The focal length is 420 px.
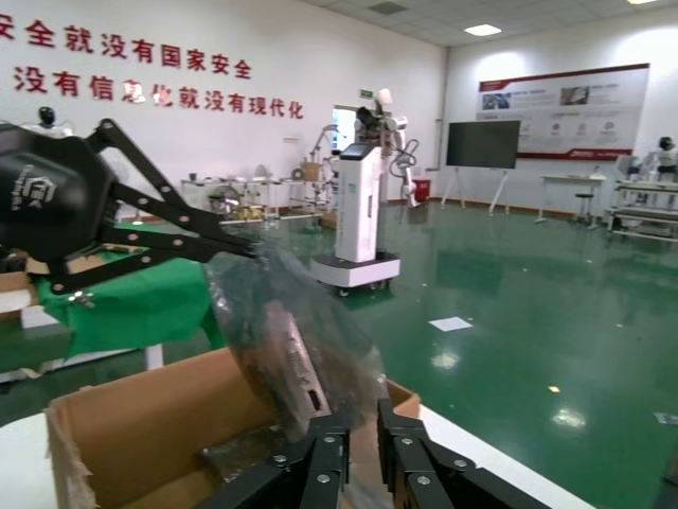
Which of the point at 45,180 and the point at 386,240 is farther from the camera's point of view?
the point at 386,240

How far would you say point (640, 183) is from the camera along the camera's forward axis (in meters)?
5.806

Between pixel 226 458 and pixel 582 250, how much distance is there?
18.980 ft

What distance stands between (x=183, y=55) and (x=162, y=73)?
0.424m

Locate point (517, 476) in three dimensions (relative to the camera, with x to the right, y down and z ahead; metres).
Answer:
(0.241, 0.300, 0.562)

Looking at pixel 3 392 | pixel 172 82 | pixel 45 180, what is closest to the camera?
pixel 45 180

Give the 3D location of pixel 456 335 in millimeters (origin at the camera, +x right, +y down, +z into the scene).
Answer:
(749, 511, 2707)

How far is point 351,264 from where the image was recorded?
10.967ft

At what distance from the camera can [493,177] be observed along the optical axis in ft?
25.782

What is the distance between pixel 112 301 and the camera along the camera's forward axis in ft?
4.088

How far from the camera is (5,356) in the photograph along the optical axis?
86.91 inches

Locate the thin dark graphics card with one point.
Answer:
(278, 355)

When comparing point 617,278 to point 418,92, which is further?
point 418,92

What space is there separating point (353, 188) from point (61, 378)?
7.362 ft

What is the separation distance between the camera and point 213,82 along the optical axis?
6.295 meters

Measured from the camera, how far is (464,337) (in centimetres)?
267.3

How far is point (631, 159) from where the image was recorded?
611.2 centimetres

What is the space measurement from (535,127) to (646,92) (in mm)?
1617
